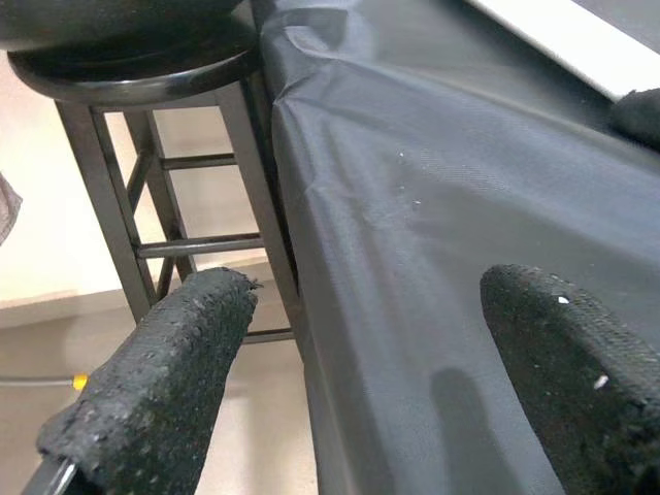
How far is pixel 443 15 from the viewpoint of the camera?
315 millimetres

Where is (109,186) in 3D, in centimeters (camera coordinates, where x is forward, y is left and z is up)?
(51.9, 27.8, 7.5)

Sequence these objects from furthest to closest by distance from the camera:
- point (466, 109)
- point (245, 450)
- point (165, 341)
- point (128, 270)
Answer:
point (245, 450) → point (128, 270) → point (466, 109) → point (165, 341)

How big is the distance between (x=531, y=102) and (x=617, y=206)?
0.281ft

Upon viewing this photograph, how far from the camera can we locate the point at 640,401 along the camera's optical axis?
0.056 metres

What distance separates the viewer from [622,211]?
157mm

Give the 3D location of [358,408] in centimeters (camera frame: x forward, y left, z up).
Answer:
(12.4, -0.7, -4.8)

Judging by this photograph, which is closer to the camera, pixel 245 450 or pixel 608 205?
pixel 608 205

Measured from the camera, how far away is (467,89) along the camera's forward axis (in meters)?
0.231

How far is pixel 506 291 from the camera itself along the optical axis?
9.0 centimetres

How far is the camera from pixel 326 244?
0.559 feet

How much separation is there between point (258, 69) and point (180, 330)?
1.311ft

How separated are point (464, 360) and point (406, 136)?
0.122 m

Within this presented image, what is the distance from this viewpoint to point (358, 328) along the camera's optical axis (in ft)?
0.462

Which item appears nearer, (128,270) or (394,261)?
(394,261)

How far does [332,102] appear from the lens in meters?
0.241

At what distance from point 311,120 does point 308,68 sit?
0.058m

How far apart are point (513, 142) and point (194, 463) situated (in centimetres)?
18.3

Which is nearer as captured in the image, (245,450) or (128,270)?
(128,270)

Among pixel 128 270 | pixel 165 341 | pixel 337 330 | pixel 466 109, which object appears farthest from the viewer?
pixel 128 270

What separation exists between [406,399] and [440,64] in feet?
0.701

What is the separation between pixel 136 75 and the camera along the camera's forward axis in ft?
1.223

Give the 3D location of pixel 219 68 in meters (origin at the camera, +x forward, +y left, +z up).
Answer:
(0.393, 0.108, 0.167)
